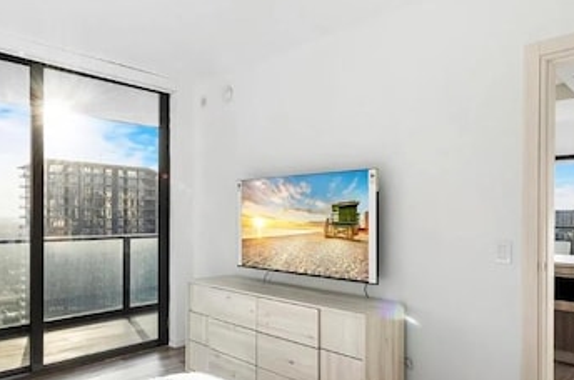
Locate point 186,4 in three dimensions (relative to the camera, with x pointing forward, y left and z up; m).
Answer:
(2.81, 0.63, 1.12)

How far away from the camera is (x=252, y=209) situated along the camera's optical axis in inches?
141

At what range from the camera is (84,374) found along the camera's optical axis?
3.35 meters

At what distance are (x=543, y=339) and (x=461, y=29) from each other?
168 cm

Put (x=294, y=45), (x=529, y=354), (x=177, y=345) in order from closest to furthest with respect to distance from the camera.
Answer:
(x=529, y=354)
(x=294, y=45)
(x=177, y=345)

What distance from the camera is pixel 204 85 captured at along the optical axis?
14.1 feet

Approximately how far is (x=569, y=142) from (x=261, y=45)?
7.30 m

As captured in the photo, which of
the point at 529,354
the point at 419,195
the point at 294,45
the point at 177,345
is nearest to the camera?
the point at 529,354

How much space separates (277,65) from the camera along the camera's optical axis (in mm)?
3652

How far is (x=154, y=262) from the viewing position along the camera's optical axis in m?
4.17

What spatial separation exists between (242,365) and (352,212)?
1277 mm

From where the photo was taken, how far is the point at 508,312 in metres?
2.50

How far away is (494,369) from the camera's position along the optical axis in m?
2.53

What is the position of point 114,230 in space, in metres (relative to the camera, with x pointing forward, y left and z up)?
(3.89, 1.52, -0.36)

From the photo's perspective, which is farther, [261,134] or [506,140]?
[261,134]

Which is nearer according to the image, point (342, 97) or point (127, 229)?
point (342, 97)

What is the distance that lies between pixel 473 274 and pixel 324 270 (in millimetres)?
894

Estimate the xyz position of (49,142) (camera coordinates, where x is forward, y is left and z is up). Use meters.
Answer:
(3.40, 1.84, 0.36)

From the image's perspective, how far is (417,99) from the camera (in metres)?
2.88

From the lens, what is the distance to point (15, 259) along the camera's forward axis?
321cm

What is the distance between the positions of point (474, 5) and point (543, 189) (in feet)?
3.45

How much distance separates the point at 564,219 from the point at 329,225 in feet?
26.4
